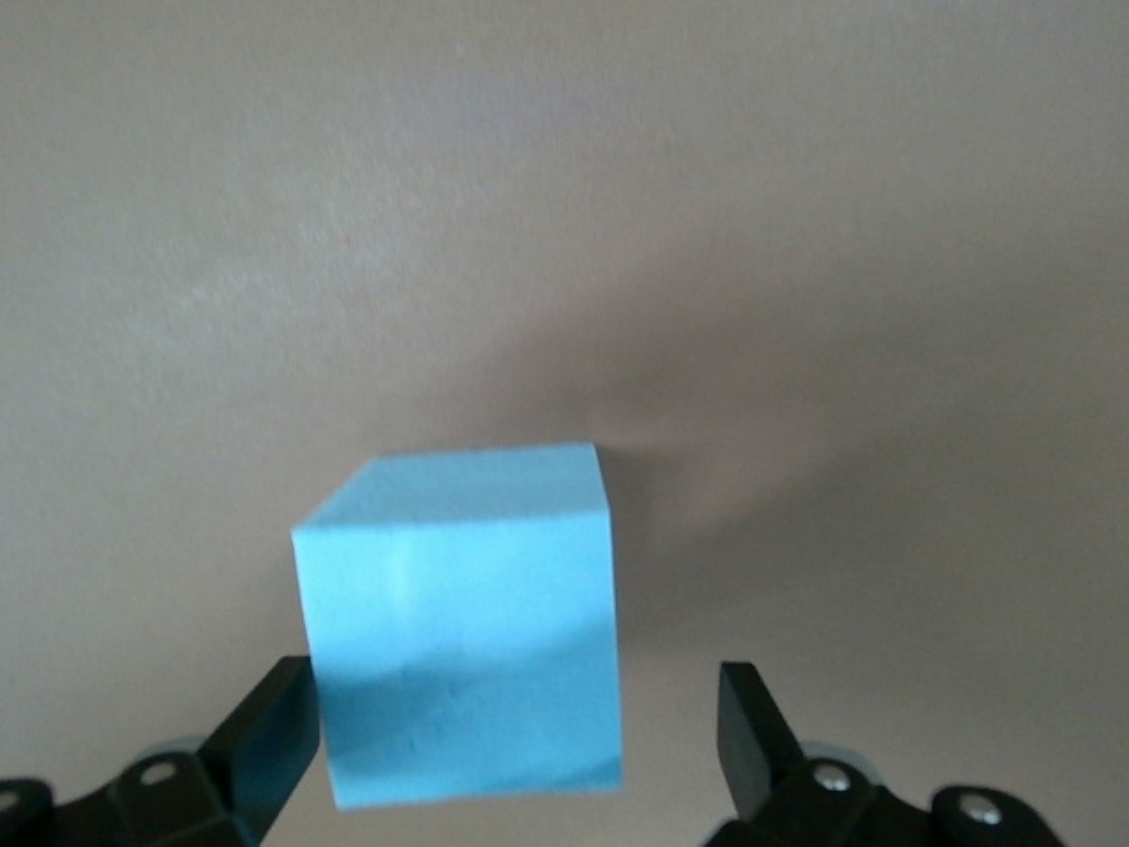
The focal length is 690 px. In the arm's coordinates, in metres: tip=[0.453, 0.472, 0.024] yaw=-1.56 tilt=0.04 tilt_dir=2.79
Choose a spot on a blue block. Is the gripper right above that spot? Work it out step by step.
Blue block: at (456, 586)
Where the gripper would land: (524, 674)
Gap right in the image: about -0.010 m
Gap up in the image: about 0.037 m
Image right, in the arm's axes = (cos(yaw), sin(yaw)) = (cos(-1.56), sin(-1.56)) = (0.011, -1.000)
Image up, in the arm's axes = (-sin(yaw), cos(yaw)) = (1.000, 0.011)
Move = gap right * image right + gap up * image up = -0.010 * (0.011, -1.000) + 0.037 * (1.000, 0.011) = (0.037, 0.010) m
Goal = tip + move = (0.453, 0.472) + (0.037, 0.010) = (0.490, 0.482) m
Length of the move = sqrt(0.037^2 + 0.010^2) = 0.038 m
Lined up (within 0.02 m)? 0.038 >= 0.02, so no
